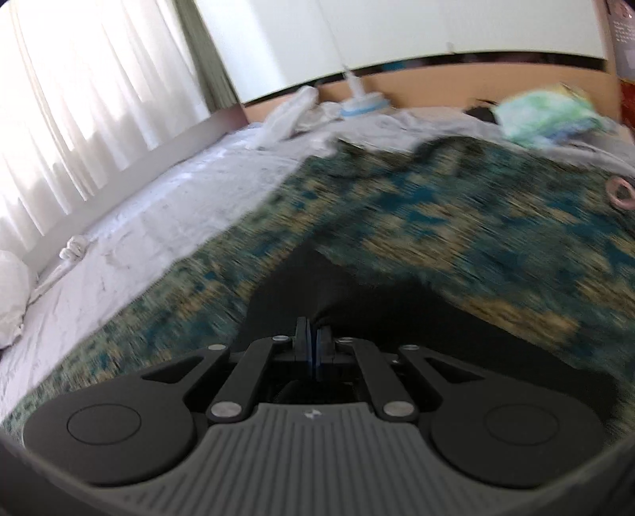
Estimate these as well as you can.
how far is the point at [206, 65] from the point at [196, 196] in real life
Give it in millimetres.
1016 mm.

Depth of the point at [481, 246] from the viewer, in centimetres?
24.7 cm.

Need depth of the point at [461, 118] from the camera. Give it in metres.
0.533 m.

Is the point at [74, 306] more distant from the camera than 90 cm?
No.

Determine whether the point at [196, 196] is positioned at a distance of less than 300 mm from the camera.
No.

